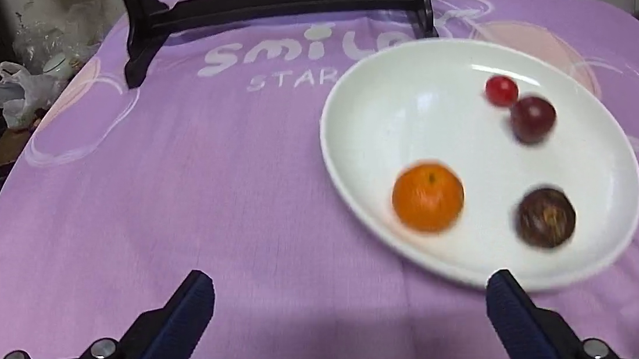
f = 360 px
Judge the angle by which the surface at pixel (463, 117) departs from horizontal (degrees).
1
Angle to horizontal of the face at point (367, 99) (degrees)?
32
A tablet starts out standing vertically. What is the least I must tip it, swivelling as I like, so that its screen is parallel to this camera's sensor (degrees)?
52
